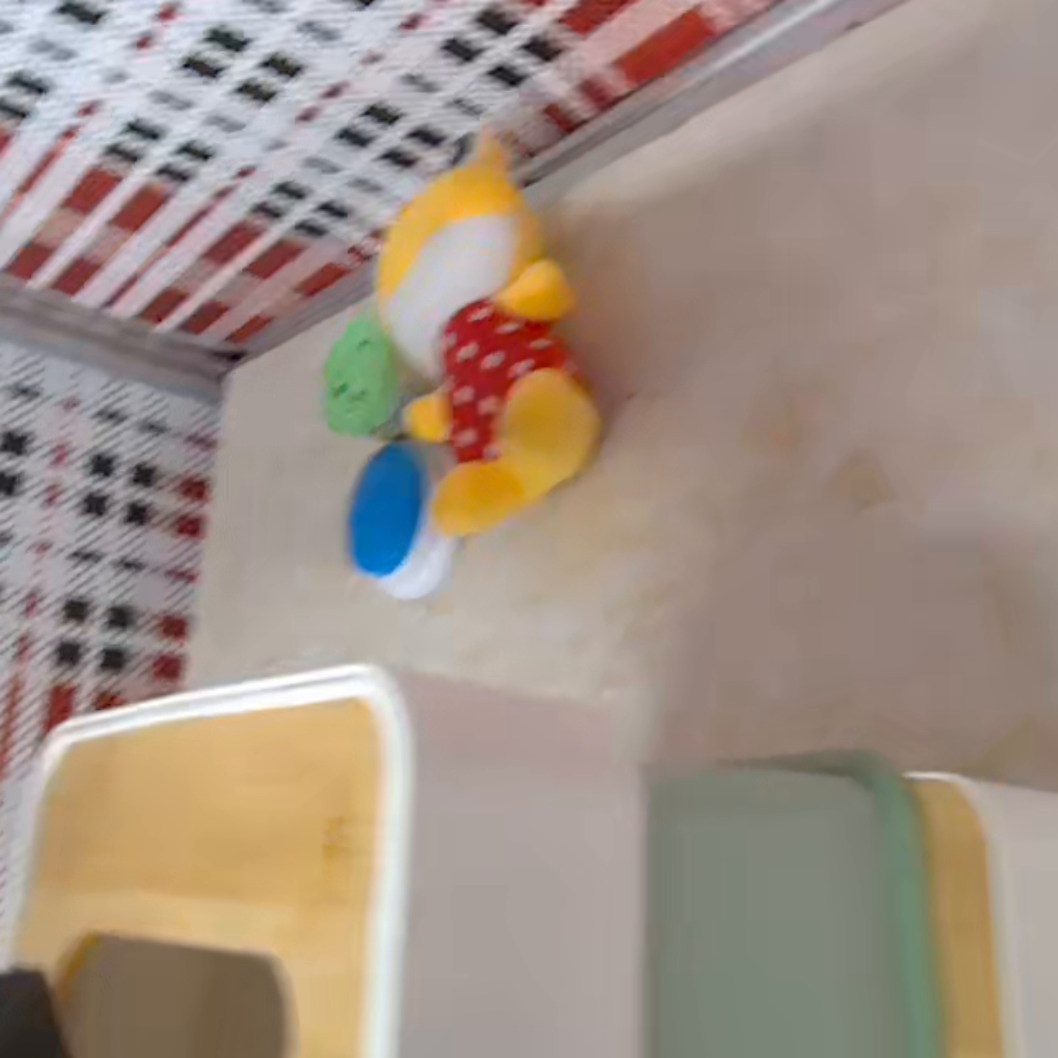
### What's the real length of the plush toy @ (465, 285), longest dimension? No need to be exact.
164 millimetres

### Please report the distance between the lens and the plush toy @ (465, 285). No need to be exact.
559 millimetres

